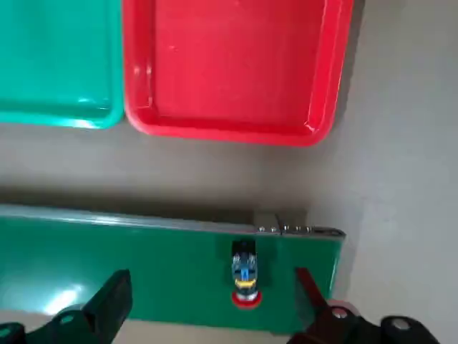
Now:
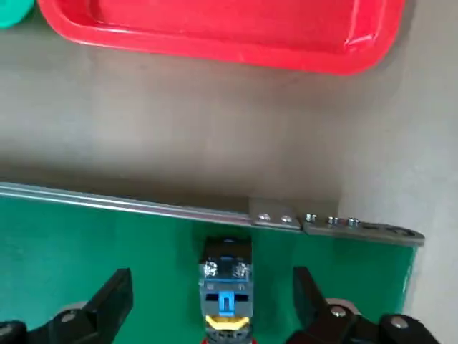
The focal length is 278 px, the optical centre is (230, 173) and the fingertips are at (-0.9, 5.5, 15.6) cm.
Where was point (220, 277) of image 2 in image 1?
[241, 262]
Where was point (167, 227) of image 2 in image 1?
[210, 237]
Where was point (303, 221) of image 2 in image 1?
[282, 230]
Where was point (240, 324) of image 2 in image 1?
[251, 283]
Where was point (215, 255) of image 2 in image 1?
[238, 251]
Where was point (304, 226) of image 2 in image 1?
[282, 233]
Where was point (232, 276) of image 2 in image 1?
[247, 262]
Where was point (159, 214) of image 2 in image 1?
[204, 230]
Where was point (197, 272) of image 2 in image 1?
[229, 260]
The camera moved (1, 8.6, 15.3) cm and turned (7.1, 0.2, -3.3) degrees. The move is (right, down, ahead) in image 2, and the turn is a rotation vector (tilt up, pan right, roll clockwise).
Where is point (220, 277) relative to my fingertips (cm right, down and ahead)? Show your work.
Same point in image 1: (241, 262)
Lens distortion: small, but there's too little parallax to triangulate reliably
Estimated depth ≈ 15.2 cm
Right of the camera = (x − centre x) × depth ÷ focal length = (220 − 230) × 15.2 ÷ 278 = -0.5 cm
Down from the camera = (y − centre y) × depth ÷ focal length = (277 − 173) × 15.2 ÷ 278 = 5.7 cm
Offset = (right, down, depth) − fingertips = (-0.5, 5.7, 15.2) − (-0.9, 5.5, 15.6) = (0.4, 0.2, -0.4) cm
Would the fingertips close on that exact spot? yes
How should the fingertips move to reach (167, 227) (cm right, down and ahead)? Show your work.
Same point in image 1: (210, 237)
Lens distortion: small
Without the rotation = (210, 237) rotated by (-7.1, -0.2, 3.3) degrees = (203, 273)
Shift in y = 273 − 227 = 46 px
Pixels from centre = 273 − 173 = 100 px
Depth = (focal length × move down − pixels from centre × move ahead) ÷ shift = (278 × 8.6 − 100 × 15.3) ÷ 46 = (2390.8 − 1530) ÷ 46 = 860.8 ÷ 46 = 18.7 cm
Right of the camera = (x − centre x) × depth ÷ focal length = (167 − 230) × 18.7 ÷ 278 = -4.2 cm
Down from the camera = (y − centre y) × depth ÷ focal length = (227 − 173) × 18.7 ÷ 278 = 3.6 cm
Offset = (right, down, depth) − fingertips = (-4.2, 3.6, 18.7) − (-0.9, 5.5, 15.6) = (-3.3, -1.9, 3.1) cm
Would the fingertips close on that exact spot? no
